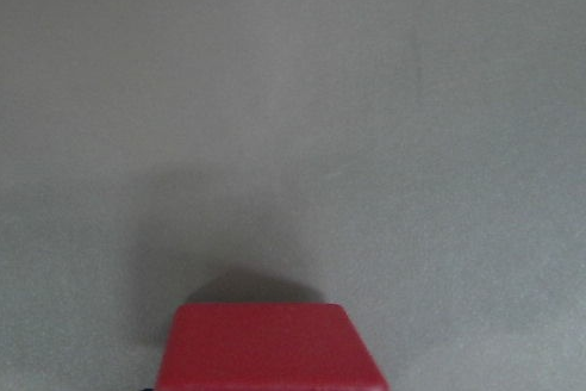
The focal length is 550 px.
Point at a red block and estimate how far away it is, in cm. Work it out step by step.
Pixel: (230, 352)
Edges: (164, 352), (368, 352)
Size in the image = 368 - 164 = 204 px
Physical size ≈ 4.6 cm
Depth = focal length × physical size / size in the image = 550 × 4.6 / 204 = 12.4 cm
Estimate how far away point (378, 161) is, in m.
0.17
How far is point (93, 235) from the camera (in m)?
0.17
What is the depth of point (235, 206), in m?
0.17
